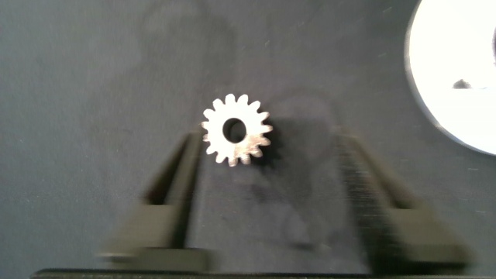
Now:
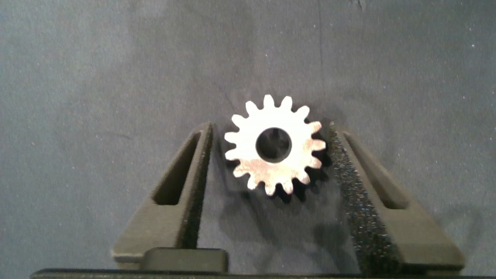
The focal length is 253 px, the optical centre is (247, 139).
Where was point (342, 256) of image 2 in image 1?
[295, 216]
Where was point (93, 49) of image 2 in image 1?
[100, 64]
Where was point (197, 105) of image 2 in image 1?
[181, 104]
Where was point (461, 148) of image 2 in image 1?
[379, 130]
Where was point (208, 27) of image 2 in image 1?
[187, 45]
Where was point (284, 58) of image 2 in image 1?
[246, 67]
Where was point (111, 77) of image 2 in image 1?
[114, 86]
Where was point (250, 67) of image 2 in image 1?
[220, 74]
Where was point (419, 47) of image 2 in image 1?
[345, 56]
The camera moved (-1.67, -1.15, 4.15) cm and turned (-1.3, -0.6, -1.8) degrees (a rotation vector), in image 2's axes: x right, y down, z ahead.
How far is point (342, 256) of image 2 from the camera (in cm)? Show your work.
In image 1: (295, 216)
Lens distortion: small
With the camera's turn undone = (295, 216) rotated by (1.3, 0.6, 1.8) degrees = (295, 211)
Parallax in x = 295 - 342 = -47 px
Pixels from centre = 295 - 247 = 48 px
Depth = (focal length × move right - pixels from centre × move ahead) / parallax = (253 × (-1.67) - 48 × 4.15) / (-47) = (-422.51 - 199.2) / (-47) = -621.71 / (-47) = 13.2 cm
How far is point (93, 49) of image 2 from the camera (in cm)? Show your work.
In image 1: (100, 64)
Lens distortion: small
With the camera's turn undone = (100, 64) rotated by (1.3, 0.6, 1.8) degrees = (105, 54)
Parallax in x = 105 - 93 = 12 px
Pixels from centre = 105 - 247 = -142 px
Depth = (focal length × move right - pixels from centre × move ahead) / parallax = (253 × (-1.67) - (-142) × 4.15) / 12 = (-422.51 - (-589.3)) / 12 = 166.79 / 12 = 13.9 cm
